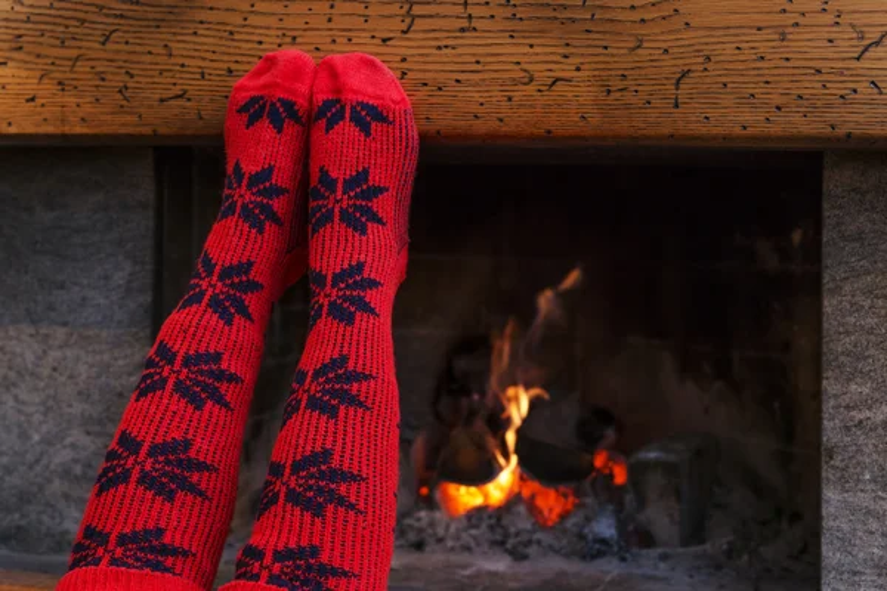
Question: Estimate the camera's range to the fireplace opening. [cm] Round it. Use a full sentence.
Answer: The range from the camera to the fireplace opening is 154cm.

